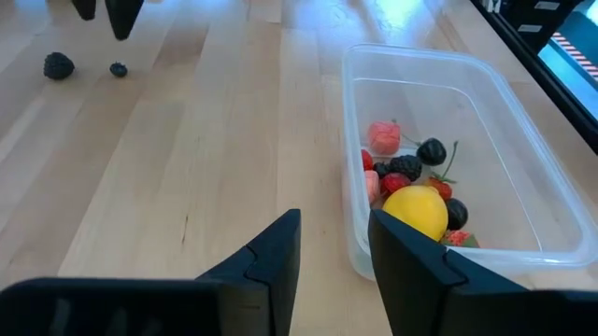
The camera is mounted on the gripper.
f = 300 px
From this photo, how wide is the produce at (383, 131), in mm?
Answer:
30
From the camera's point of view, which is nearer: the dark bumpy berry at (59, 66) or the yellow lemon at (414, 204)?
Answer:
yellow lemon
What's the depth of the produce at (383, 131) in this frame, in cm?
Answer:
28.9
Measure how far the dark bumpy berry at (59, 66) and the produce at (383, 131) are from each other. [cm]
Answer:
33.8
